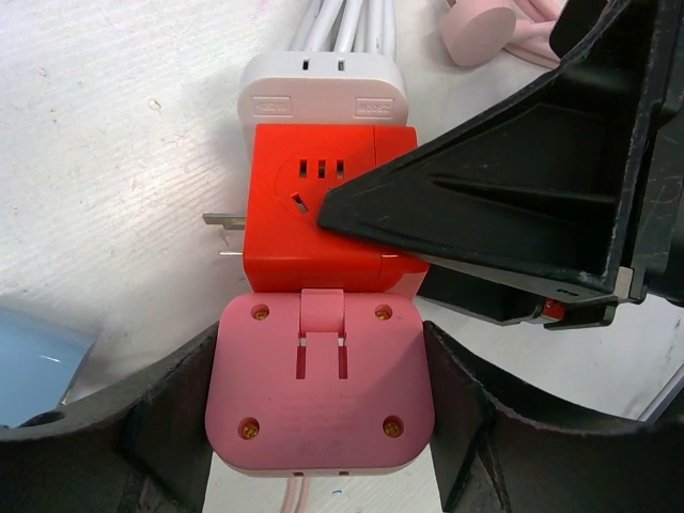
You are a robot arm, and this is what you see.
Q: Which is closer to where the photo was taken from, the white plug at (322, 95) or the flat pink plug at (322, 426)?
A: flat pink plug
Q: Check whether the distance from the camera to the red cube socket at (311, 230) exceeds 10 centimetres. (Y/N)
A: Y
